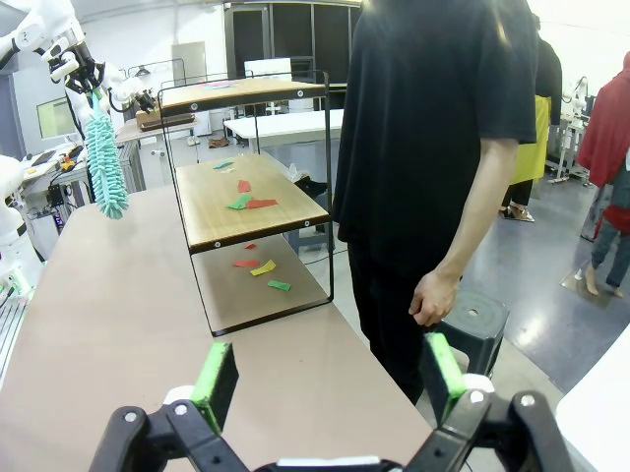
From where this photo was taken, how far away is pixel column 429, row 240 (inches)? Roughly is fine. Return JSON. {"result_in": 26}
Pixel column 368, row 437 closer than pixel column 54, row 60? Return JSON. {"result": true}
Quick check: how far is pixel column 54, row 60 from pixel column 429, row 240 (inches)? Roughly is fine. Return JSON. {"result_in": 39}
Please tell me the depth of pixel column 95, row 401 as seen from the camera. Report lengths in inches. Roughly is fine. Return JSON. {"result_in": 16}
